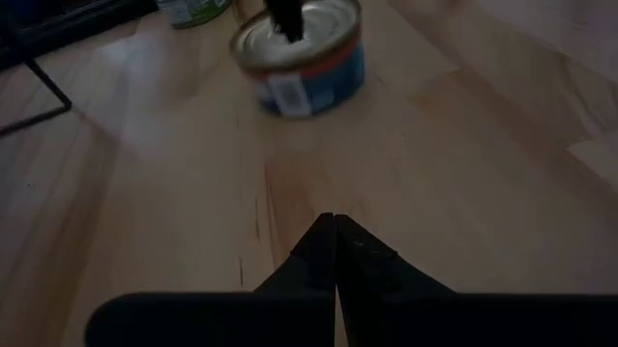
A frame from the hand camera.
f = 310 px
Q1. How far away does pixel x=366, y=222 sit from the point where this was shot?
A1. Estimated at 146 mm.

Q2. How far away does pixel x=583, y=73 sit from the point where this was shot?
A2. Estimated at 168 mm.

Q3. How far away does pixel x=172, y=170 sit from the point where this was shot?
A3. Estimated at 205 mm.

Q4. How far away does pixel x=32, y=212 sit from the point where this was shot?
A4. Estimated at 215 mm.

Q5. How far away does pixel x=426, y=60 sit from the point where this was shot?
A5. Estimated at 211 mm.

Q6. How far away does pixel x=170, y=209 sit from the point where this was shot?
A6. Estimated at 183 mm.

